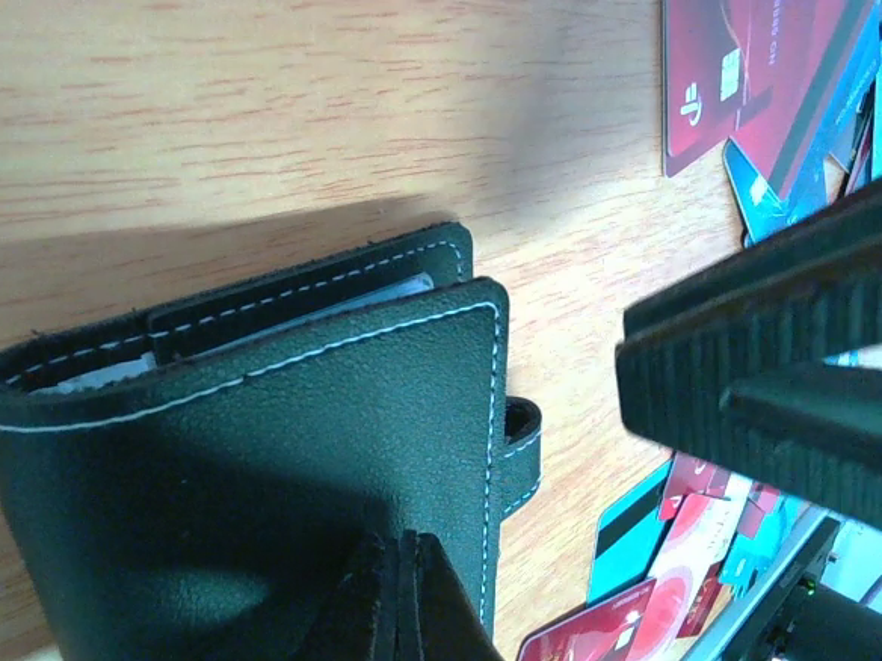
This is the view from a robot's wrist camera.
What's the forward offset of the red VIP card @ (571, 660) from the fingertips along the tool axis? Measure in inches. 2.8 in
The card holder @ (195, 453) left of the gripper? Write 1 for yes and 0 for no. 1
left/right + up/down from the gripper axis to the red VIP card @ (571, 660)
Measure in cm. Right: 6.2 cm, then down: 11.6 cm
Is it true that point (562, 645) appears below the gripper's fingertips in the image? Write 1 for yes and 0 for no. 1
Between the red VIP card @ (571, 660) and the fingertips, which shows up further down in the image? The red VIP card @ (571, 660)
